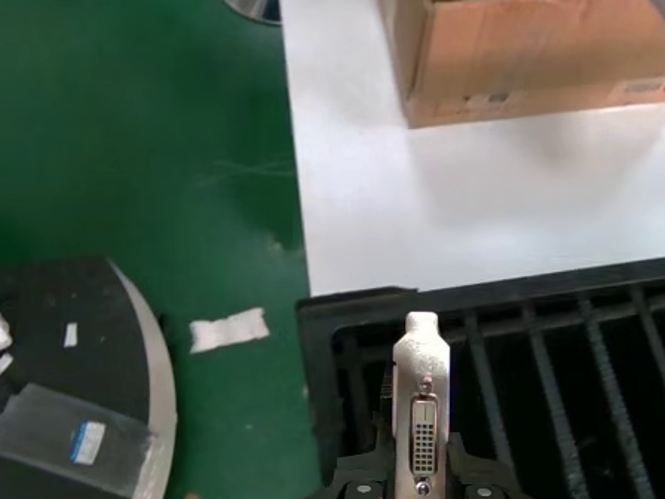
Q: Of the point at 296,51 and the point at 232,483, which is a longer way from the camera? Tell me briefly.
A: The point at 232,483.
Q: Estimate how far the point at 296,51 lies from the point at 417,170 in the physical scene. (in m) A rough figure will do. Tell me briefly.
A: The distance is about 0.19 m.
Q: Looking at this photo, would you say the point at 43,357 is nearer to the camera than the point at 0,202?
A: Yes
Q: Please tell me the depth of the point at 417,170 as seen from the camera. (in m) A rough figure will do. Tell me briefly.
A: Around 0.57 m.
Q: How far is the point at 0,202 away from the point at 573,109 in m? A rough figure will do. Tell me briefly.
A: Close to 1.32 m.
Q: whether the point at 573,109 is farther from the viewer than the point at 560,276
A: Yes
Q: How far apart are the point at 560,276 and the point at 232,483 in real space, point to point in m? A rough figure will do. Tell me briefly.
A: Best guess: 0.97 m.
